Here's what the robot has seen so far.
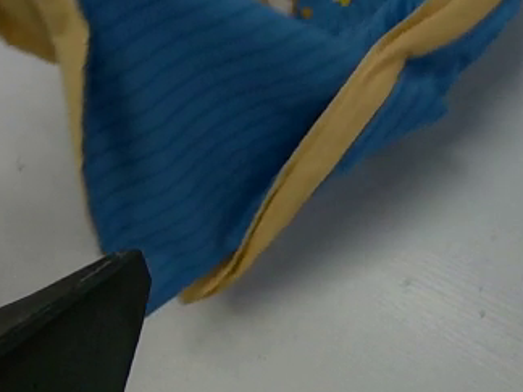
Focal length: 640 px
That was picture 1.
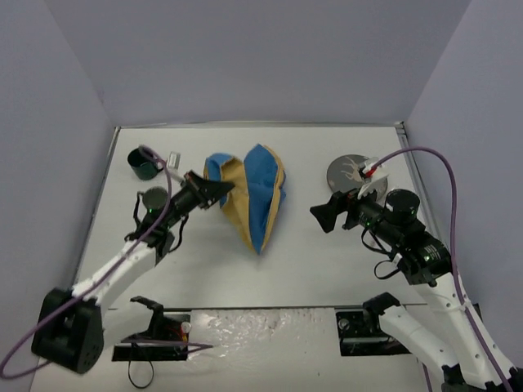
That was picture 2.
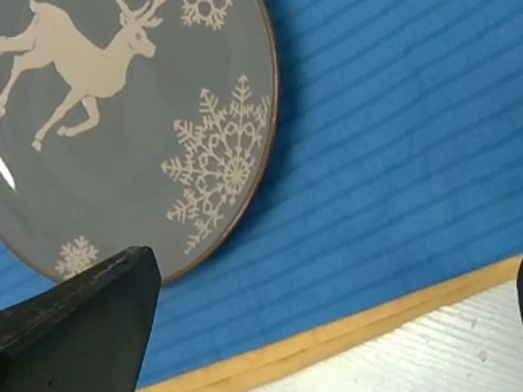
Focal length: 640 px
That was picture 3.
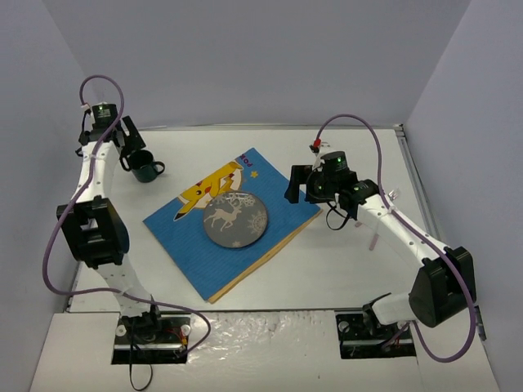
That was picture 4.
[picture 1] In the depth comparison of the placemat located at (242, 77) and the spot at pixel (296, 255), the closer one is the placemat located at (242, 77).
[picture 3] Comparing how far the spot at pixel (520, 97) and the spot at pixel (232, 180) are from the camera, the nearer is the spot at pixel (520, 97).
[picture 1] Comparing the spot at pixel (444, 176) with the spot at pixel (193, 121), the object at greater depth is the spot at pixel (444, 176).
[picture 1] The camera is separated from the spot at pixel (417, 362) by 39.9 centimeters.
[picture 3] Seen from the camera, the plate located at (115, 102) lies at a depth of 36.0 centimeters.
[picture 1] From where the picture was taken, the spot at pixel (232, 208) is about 41.2 centimeters away.
